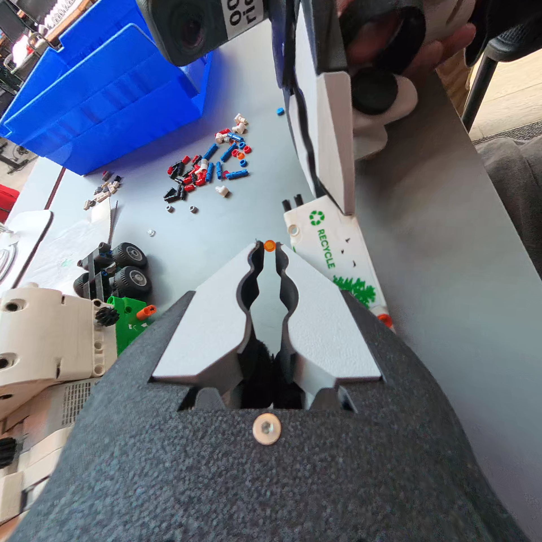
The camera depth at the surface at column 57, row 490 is 0.04 meters.
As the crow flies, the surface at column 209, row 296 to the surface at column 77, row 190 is 0.45 meters.
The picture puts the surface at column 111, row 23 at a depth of 0.36 meters.
